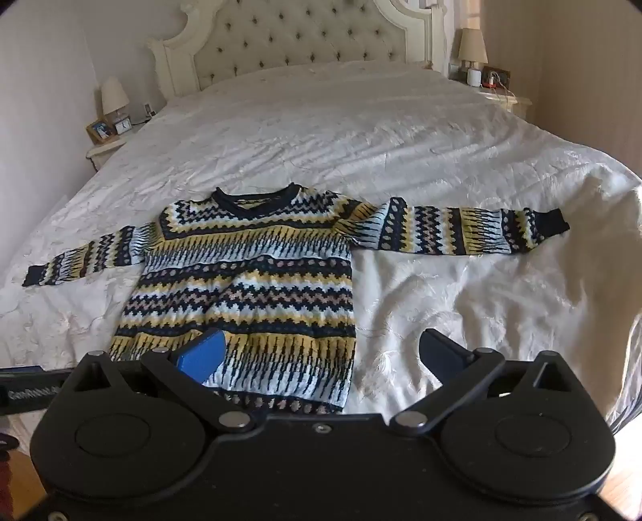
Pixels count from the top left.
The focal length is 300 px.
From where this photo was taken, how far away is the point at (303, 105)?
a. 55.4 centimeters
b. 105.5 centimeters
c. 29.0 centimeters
b.
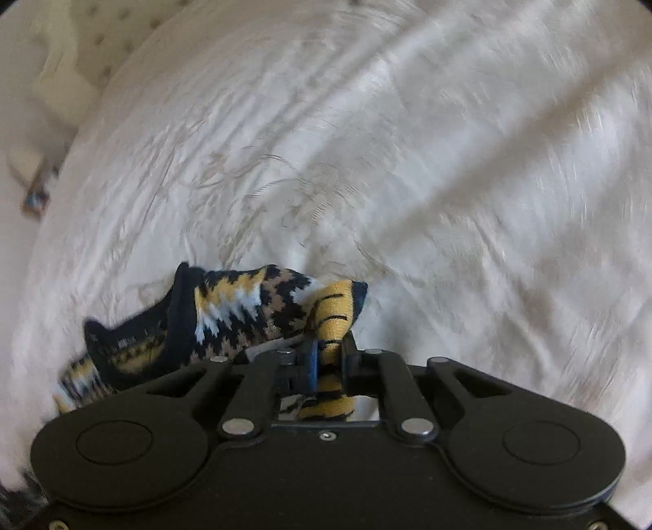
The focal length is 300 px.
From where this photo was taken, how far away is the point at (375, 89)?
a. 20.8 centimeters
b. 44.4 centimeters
a.
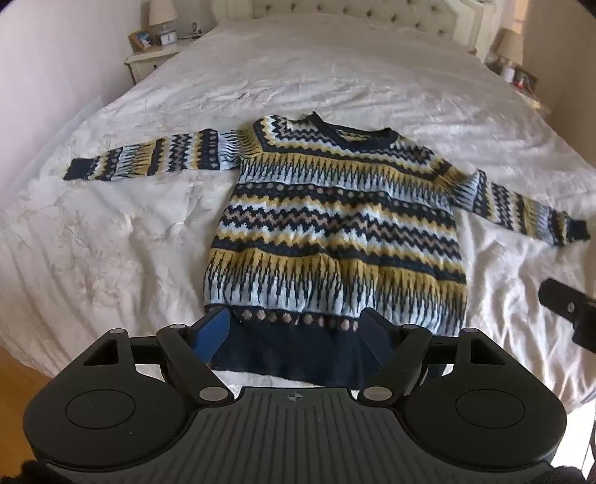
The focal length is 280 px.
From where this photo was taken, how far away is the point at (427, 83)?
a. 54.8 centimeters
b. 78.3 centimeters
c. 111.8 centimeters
b.
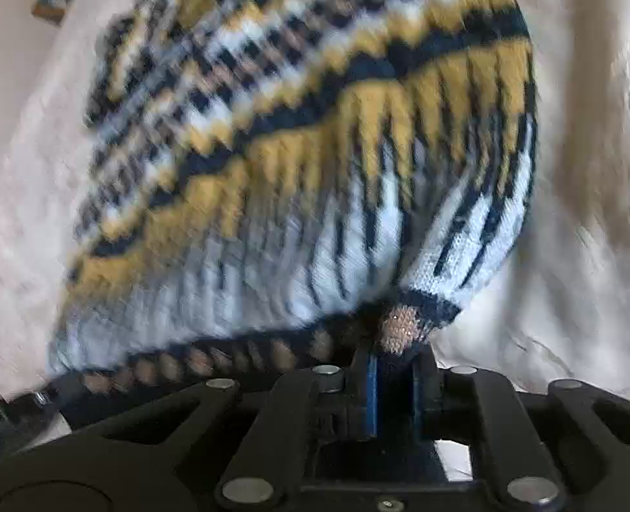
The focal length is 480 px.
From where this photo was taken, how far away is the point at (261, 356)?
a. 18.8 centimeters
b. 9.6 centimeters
a.
